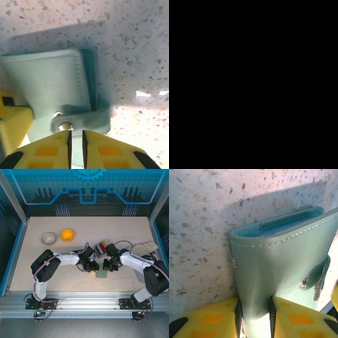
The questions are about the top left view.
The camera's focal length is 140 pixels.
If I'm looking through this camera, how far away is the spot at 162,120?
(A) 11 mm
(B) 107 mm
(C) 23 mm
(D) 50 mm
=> (B) 107 mm
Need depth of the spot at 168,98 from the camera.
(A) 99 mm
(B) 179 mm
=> (A) 99 mm
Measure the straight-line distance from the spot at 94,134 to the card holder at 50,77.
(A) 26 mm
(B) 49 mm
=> (B) 49 mm
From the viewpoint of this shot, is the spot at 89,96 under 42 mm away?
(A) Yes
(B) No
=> (B) No
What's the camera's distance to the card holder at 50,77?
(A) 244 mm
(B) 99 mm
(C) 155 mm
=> (B) 99 mm
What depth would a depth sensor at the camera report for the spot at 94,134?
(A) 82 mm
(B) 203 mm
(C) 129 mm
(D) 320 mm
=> (A) 82 mm
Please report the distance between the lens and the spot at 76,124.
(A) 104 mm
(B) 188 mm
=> (A) 104 mm
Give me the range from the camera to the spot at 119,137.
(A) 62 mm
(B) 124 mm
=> (B) 124 mm
